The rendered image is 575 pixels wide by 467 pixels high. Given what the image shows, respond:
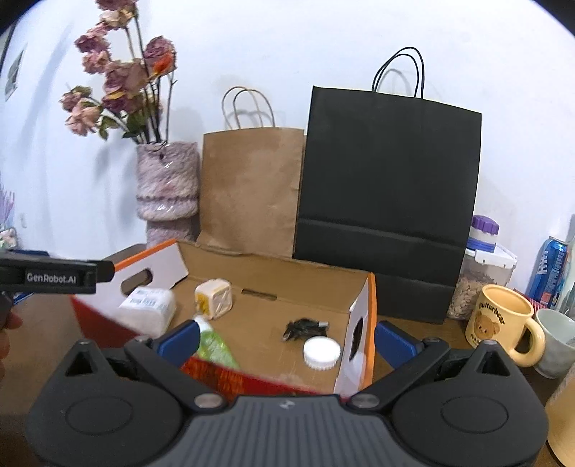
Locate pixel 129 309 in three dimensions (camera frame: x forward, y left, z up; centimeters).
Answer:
(26.9, 18.5, -5.8)

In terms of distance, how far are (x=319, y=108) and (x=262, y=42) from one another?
0.245 meters

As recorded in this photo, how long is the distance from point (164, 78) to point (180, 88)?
0.068 m

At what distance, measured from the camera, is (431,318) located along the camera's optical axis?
0.365 meters

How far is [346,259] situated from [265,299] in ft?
0.449

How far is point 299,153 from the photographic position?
0.412m

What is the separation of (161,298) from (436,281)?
0.377 meters

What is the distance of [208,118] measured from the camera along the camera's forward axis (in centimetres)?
48.3

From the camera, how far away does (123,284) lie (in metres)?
0.317

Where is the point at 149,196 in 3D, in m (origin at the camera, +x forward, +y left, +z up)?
(0.429, 0.252, 0.114)

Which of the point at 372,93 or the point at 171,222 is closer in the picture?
the point at 372,93

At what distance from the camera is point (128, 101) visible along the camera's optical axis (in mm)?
322

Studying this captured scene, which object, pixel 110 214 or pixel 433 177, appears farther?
pixel 110 214

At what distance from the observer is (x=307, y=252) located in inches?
15.61

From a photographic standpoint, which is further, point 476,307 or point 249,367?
point 476,307

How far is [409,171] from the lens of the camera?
12.60 inches

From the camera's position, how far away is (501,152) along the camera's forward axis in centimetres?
34.7

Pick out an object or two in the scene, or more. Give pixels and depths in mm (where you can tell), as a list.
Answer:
- green bottle (213, 344): 253 mm
- lid (322, 351): 279 mm
- blue can (551, 265)
- yellow bear mug (503, 323): 260 mm
- tissue pack (149, 306): 278 mm
- cable (303, 327)
